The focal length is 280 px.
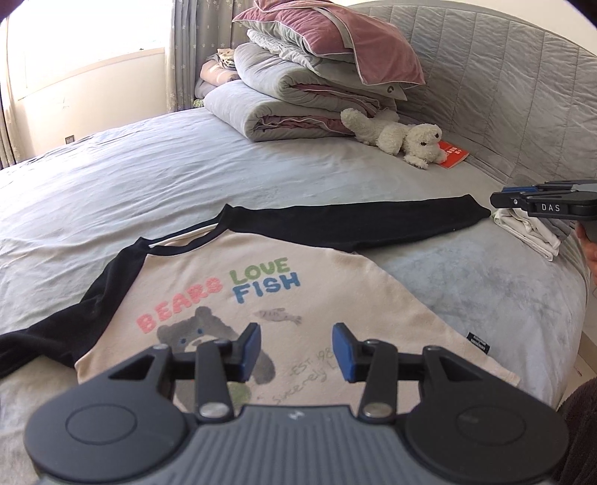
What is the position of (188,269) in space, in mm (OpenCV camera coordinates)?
(-140, 7, 345)

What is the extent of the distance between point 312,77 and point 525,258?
0.722 meters

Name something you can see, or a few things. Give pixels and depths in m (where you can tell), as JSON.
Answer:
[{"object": "cream shirt", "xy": [261, 291], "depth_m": 0.326}, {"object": "pink pillow", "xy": [298, 30], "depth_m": 0.568}, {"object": "red booklet", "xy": [453, 153], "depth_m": 0.757}, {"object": "white plush toy", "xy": [403, 138], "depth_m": 0.717}, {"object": "quilted headboard", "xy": [522, 93]}]

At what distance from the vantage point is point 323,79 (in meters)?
0.699

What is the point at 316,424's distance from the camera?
0.056m

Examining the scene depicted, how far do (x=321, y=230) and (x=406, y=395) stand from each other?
10.82 inches

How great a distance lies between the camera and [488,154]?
715 millimetres

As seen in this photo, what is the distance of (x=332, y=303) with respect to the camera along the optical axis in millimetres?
317

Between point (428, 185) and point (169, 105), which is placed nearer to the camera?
point (428, 185)

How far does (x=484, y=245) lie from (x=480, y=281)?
120 millimetres

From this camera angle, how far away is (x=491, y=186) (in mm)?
646

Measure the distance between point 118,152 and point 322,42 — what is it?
71.0 centimetres

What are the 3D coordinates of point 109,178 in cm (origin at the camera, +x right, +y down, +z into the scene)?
(-48.3, -22.4, 58.1)

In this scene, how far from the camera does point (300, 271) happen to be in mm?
356

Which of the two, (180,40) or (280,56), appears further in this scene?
(180,40)

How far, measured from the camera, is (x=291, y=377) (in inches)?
9.66

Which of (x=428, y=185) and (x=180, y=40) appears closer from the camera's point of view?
(x=428, y=185)

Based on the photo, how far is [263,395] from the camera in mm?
230
